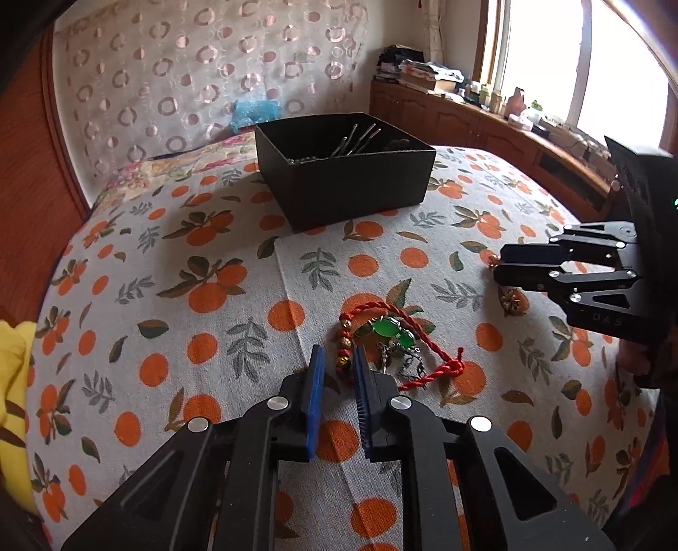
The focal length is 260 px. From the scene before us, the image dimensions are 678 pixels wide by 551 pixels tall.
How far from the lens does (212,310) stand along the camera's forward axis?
0.145 m

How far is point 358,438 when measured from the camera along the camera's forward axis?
0.347ft

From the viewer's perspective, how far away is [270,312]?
0.483 ft

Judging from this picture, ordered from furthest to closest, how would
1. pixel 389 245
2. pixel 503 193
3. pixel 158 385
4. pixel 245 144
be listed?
pixel 245 144 → pixel 503 193 → pixel 389 245 → pixel 158 385

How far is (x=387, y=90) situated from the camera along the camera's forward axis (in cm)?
158.7

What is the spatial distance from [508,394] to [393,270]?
10.9cm

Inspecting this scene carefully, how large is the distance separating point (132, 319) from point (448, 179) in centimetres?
33.9

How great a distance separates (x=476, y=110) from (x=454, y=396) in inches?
61.53

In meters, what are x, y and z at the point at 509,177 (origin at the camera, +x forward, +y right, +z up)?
(0.312, 0.263, 0.171)

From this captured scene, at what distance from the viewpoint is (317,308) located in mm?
150

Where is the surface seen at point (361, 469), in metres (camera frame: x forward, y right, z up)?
(0.096, 0.010, -0.081)

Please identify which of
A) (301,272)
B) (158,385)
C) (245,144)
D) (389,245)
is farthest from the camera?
(245,144)

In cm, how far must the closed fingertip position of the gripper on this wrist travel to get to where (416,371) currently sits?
4.2

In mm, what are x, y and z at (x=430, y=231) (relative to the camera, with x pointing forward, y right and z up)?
(201, 76, 47)

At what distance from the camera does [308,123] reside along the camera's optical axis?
0.238 m

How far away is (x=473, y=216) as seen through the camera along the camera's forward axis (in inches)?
8.80

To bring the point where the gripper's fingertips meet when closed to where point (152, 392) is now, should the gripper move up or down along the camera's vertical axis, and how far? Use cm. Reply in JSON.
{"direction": "down", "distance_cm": 2.3}

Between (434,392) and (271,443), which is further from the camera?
(434,392)

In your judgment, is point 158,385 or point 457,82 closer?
point 158,385

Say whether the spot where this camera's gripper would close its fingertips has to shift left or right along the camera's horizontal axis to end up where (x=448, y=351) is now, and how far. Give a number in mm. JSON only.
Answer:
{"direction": "right", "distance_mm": 62}

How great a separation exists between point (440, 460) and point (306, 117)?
0.965 feet

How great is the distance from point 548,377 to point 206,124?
213.1 centimetres

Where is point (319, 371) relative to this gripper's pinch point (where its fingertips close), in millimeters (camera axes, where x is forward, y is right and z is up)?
(-30, -7, 2)

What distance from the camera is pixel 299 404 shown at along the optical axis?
0.079 m

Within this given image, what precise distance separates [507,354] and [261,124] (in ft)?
0.942

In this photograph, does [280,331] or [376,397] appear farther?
[280,331]

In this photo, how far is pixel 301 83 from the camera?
1505 mm
